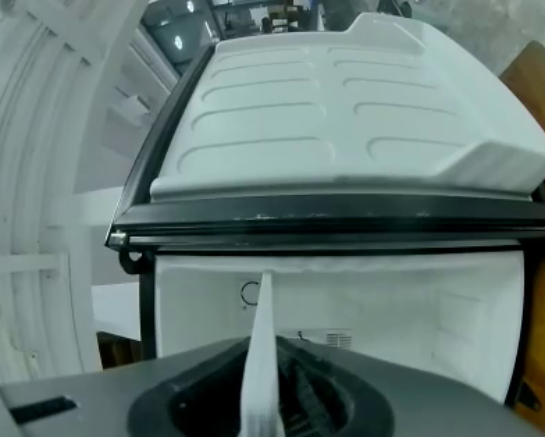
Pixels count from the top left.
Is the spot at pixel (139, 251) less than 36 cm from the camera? yes
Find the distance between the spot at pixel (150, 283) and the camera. 19.8 cm
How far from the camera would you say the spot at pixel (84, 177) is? 133.0 cm
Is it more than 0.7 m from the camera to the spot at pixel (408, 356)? no
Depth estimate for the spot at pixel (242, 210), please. 14.9 cm
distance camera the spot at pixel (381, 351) 33.9 cm
